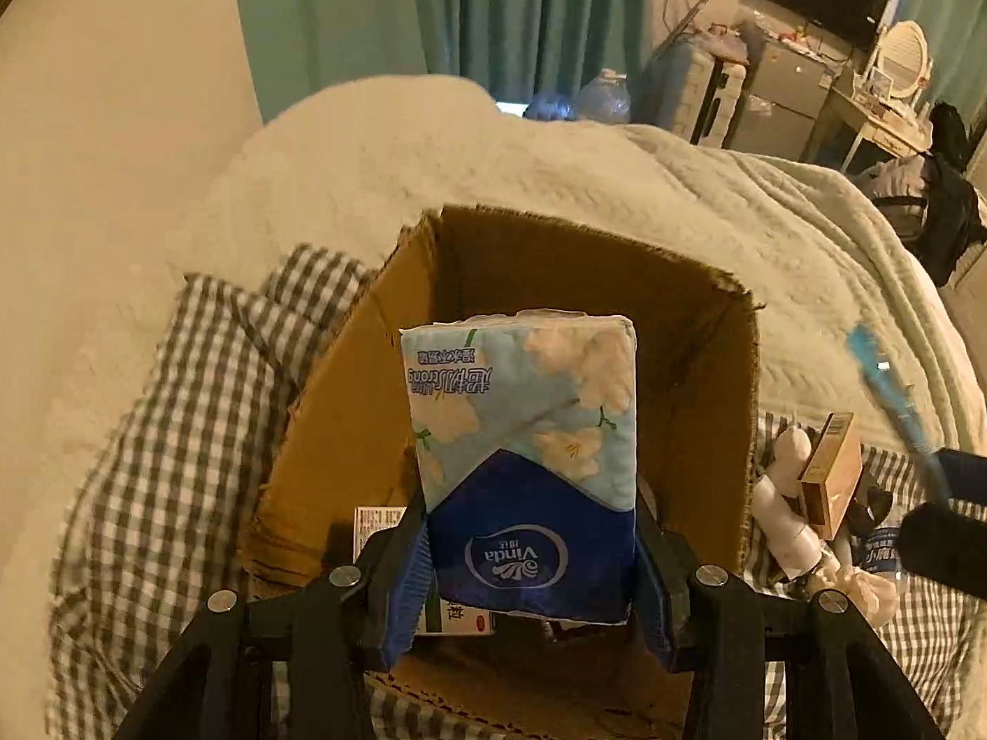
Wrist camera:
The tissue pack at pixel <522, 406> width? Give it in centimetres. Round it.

5

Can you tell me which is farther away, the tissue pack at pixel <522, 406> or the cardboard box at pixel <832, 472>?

cardboard box

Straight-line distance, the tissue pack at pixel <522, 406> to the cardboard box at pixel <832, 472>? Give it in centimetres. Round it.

34

